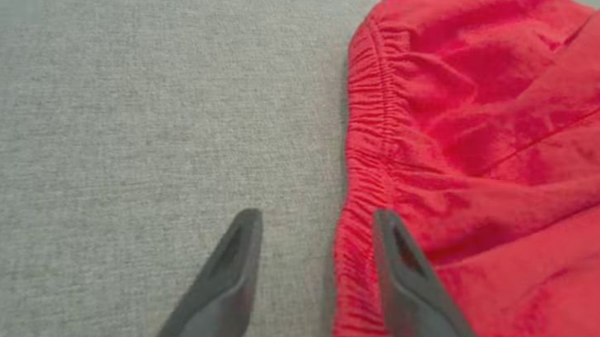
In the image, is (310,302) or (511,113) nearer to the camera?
(310,302)

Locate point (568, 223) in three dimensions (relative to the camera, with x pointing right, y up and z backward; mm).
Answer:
(79, -16, -115)

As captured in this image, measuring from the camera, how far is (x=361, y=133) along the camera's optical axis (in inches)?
6.00

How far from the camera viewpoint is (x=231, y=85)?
17.5 cm

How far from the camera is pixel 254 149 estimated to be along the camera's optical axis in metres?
0.151

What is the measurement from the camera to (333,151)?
0.157 m

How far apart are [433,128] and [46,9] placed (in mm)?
191

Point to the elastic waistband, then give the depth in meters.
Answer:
[365,163], 0.144 meters

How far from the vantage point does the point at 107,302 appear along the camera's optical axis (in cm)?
10.6

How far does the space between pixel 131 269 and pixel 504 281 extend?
0.335 ft

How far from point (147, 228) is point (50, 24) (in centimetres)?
12.9

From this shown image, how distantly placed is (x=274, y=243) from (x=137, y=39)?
125 mm

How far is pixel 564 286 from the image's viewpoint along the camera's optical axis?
0.105 meters

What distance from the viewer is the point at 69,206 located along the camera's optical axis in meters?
0.123

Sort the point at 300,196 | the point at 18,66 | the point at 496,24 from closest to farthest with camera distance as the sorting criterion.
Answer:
the point at 300,196 → the point at 18,66 → the point at 496,24

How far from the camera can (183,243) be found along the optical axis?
121 millimetres

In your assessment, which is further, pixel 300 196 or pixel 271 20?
pixel 271 20

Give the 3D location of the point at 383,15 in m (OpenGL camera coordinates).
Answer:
(0.037, 0.067, -0.180)
